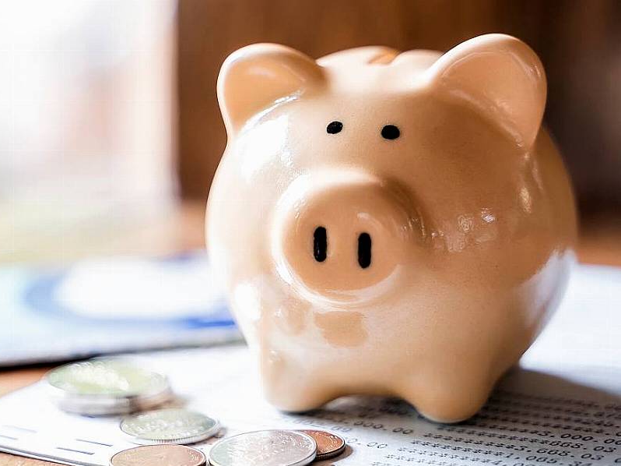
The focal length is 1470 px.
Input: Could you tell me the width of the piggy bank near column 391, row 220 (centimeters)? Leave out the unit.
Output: 7
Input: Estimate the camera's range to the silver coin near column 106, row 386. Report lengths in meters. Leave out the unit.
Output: 0.33
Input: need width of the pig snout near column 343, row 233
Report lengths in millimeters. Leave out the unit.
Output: 29
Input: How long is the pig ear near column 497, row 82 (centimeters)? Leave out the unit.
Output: 2
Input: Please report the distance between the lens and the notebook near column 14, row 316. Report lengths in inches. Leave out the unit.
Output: 16
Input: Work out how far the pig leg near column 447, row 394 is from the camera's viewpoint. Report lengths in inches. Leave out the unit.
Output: 12
